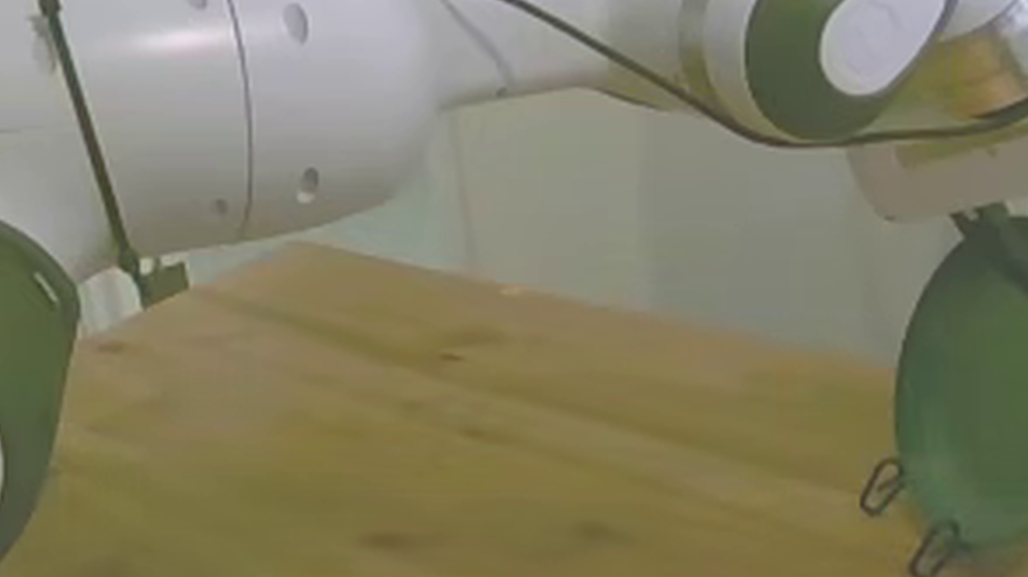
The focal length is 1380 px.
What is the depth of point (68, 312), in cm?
41.8
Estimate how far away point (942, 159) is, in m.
0.706
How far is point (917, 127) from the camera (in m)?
0.698
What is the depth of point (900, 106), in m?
0.695
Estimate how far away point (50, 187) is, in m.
0.434
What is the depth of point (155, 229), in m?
0.461
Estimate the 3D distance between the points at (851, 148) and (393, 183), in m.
0.314
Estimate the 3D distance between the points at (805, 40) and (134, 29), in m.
0.266
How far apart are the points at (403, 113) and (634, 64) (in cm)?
18.8
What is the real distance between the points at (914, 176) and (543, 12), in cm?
22.6
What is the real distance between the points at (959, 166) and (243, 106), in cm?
40.8
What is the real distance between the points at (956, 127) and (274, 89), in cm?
38.6
